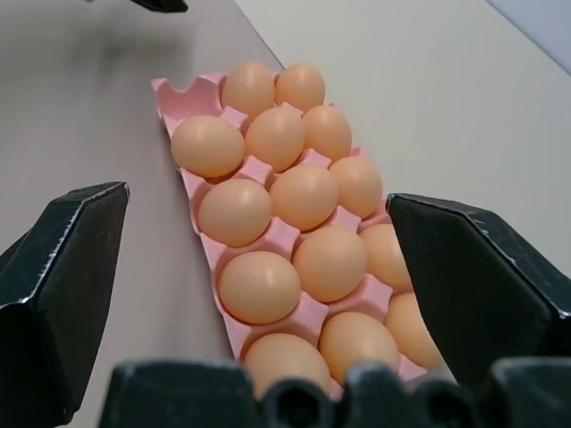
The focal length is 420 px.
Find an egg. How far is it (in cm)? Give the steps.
Pixel: (331, 259)
Opposite edges: (306, 239), (355, 287)
Apparent size = sqrt((355 - 306)^2 + (287 - 239)^2) = 69 px
Actual size: about 3.6 cm
Distance from the camera = focal length * actual size / apparent size = 420 * 3.6 / 69 = 21.9 cm
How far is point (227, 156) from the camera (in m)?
0.248
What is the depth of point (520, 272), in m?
0.062
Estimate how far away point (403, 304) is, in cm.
23.0
